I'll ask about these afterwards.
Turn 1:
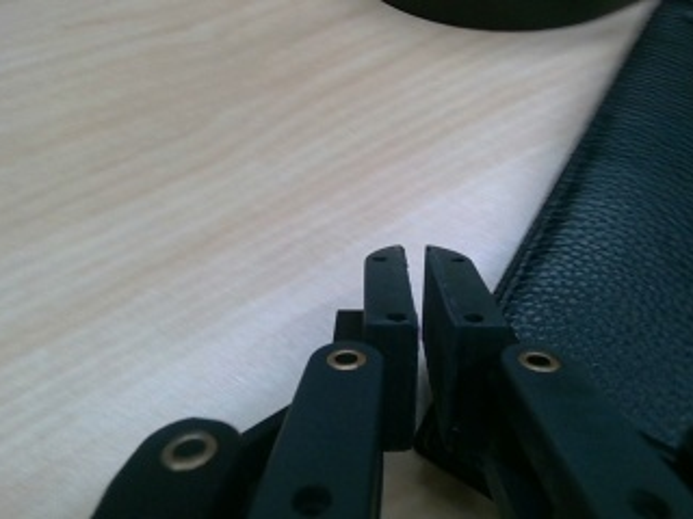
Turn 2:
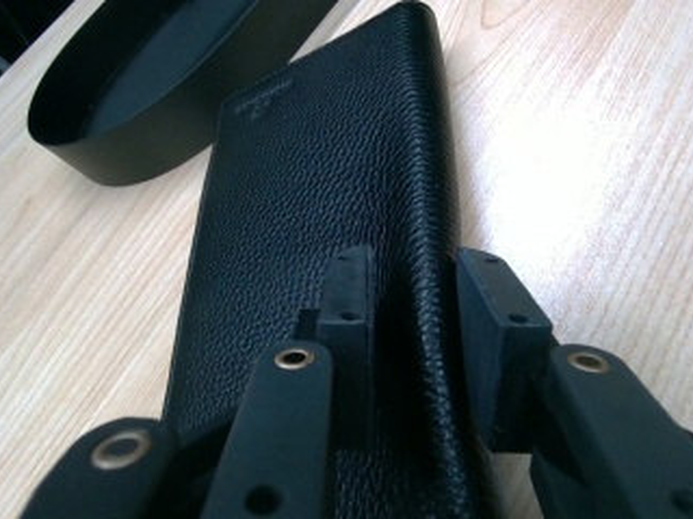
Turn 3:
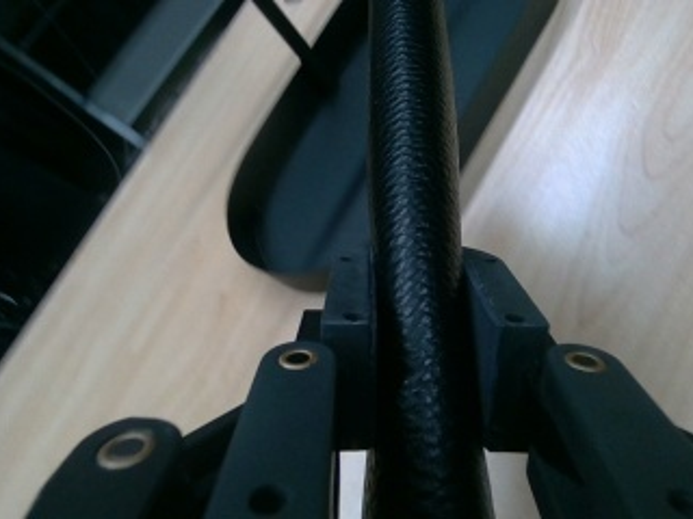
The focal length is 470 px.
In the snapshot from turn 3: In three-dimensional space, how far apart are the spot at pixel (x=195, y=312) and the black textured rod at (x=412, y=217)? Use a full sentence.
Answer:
The vector from the spot at pixel (x=195, y=312) to the black textured rod at (x=412, y=217) has a length of 27 centimeters.
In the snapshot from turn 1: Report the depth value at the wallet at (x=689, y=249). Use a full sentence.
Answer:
The depth at the wallet at (x=689, y=249) is 10 centimeters.
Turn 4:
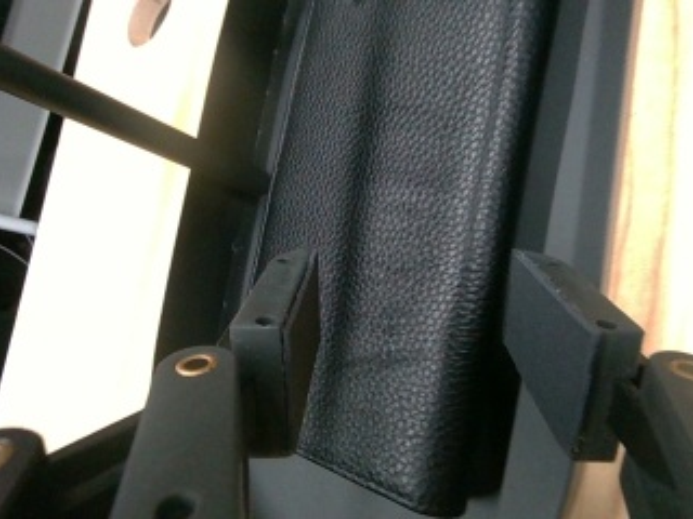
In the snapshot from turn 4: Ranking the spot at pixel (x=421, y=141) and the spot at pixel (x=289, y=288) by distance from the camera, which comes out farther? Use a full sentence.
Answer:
Of the spot at pixel (x=421, y=141) and the spot at pixel (x=289, y=288), the one sitting further away is the spot at pixel (x=421, y=141).
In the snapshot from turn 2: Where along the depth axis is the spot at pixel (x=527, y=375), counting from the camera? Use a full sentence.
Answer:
Measured from the camera, the spot at pixel (x=527, y=375) is 7 centimeters away.
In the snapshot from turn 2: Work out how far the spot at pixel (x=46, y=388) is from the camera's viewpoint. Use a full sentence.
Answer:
The spot at pixel (x=46, y=388) is at a depth of 19 centimeters.
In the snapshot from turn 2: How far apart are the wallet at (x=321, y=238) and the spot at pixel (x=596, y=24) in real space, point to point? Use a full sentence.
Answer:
From the wallet at (x=321, y=238) to the spot at pixel (x=596, y=24) it is 12 centimeters.
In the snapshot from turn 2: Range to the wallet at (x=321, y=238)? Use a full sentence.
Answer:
From where the picture was taken, the wallet at (x=321, y=238) is about 13 centimeters away.
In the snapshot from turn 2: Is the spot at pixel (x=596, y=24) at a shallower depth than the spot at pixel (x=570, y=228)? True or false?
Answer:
False
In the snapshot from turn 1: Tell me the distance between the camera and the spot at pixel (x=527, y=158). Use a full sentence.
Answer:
The distance from the camera to the spot at pixel (x=527, y=158) is 15 centimeters.
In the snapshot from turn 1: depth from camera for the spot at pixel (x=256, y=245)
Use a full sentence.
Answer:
The depth of the spot at pixel (x=256, y=245) is 14 centimeters.
